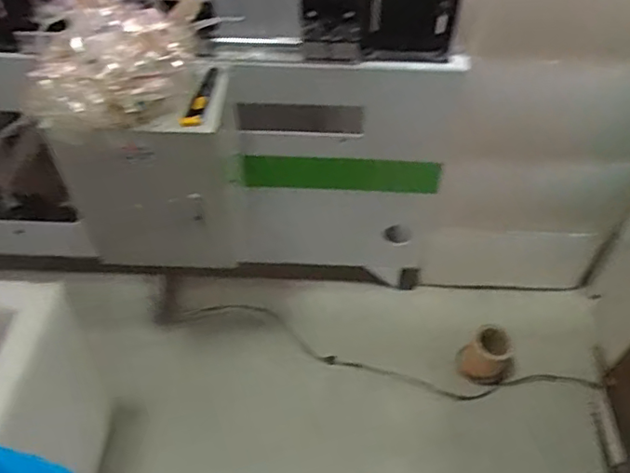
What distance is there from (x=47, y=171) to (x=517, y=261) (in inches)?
47.99

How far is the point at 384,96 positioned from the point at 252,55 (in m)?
0.27

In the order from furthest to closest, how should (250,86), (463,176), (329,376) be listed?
(329,376)
(463,176)
(250,86)

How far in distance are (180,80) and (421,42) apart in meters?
0.46

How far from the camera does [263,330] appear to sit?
154.1cm

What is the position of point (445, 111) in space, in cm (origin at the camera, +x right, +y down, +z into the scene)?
(26.6, -25.5, 116.8)

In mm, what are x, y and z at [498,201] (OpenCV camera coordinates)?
(448, -85, 1398)

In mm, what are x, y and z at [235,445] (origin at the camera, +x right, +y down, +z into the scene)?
(-187, 494, 1363)

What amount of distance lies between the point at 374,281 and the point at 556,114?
2.170 feet

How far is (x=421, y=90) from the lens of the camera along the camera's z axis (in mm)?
1129

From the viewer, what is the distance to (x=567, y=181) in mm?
1364

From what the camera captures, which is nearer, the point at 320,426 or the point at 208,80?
the point at 208,80

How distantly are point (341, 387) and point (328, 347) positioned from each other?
0.12 metres

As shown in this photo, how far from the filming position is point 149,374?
1.47m

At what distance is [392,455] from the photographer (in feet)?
4.32

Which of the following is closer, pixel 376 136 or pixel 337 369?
pixel 376 136

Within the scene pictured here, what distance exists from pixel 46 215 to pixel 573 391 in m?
1.39

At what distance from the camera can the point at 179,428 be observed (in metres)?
1.38

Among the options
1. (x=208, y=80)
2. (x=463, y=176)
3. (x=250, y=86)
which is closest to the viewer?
(x=208, y=80)

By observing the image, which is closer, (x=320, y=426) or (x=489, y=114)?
(x=489, y=114)

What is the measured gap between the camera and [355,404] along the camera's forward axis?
141.1 centimetres

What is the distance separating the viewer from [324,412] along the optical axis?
140.2cm

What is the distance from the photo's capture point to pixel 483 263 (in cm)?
155.3
